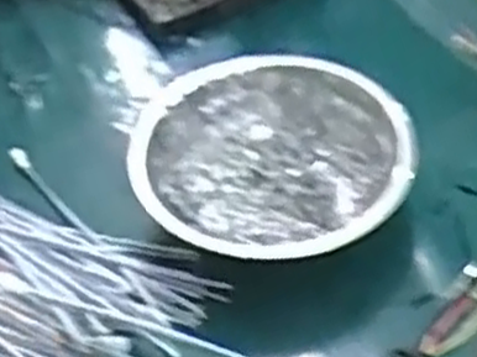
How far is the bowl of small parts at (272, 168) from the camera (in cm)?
45.4
